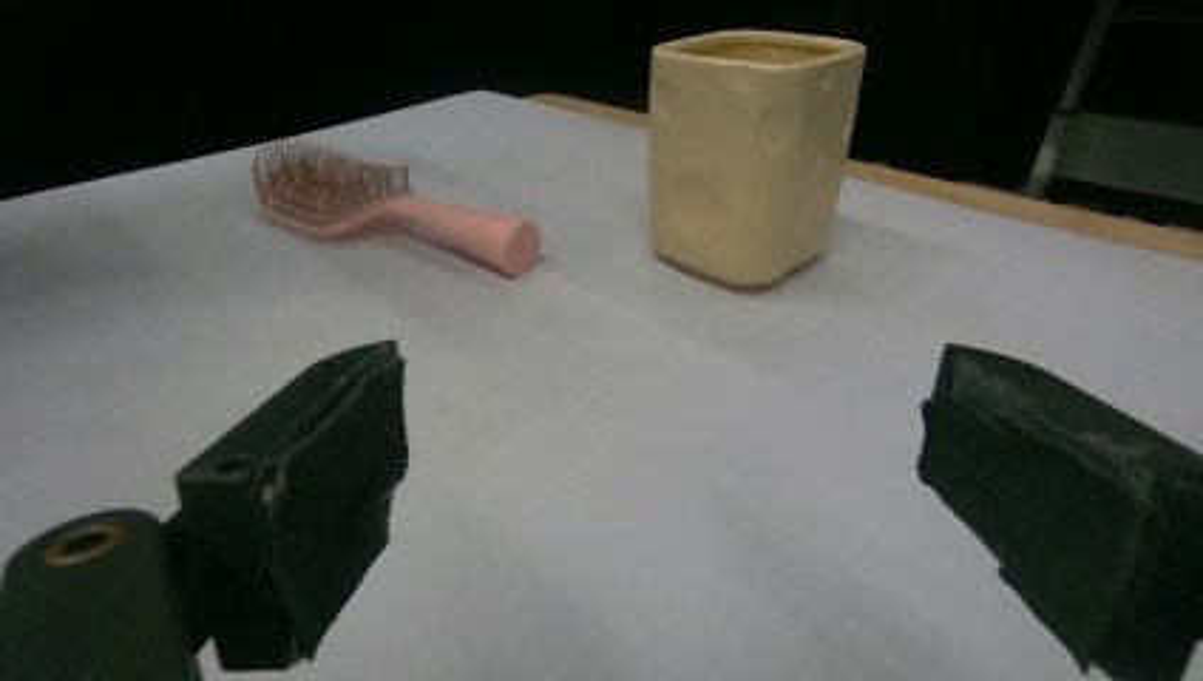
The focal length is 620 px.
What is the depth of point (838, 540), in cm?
19.1
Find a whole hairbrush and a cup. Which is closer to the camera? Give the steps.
Whole hairbrush: pixel (395, 208), depth ≈ 36.9 cm
Cup: pixel (747, 151), depth ≈ 27.0 cm
Compare the depths: 27.0 < 36.9
Closer to the camera: cup
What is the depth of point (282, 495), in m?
0.065
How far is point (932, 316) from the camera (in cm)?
29.2
